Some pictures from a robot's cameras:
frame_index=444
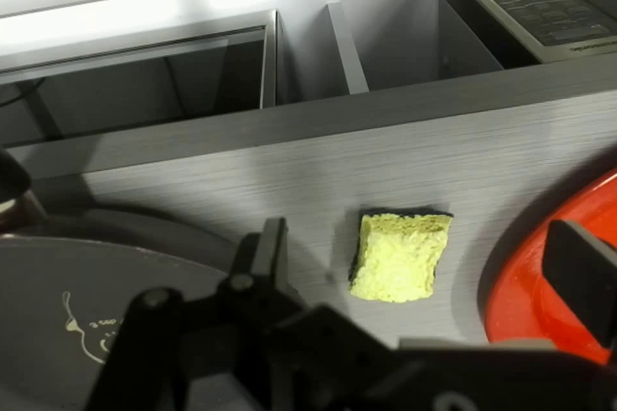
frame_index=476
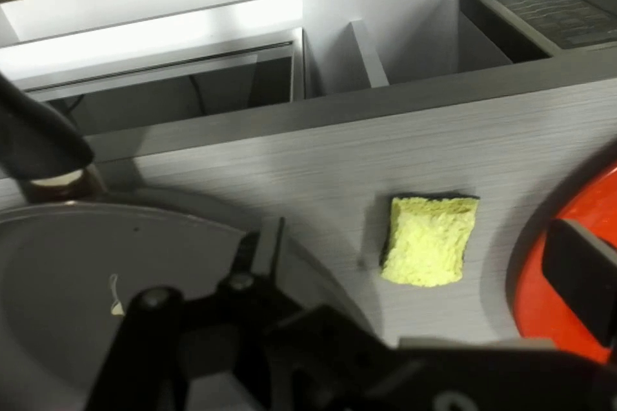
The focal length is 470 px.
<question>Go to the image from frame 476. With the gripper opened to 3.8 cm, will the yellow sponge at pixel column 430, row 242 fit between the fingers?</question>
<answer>no</answer>
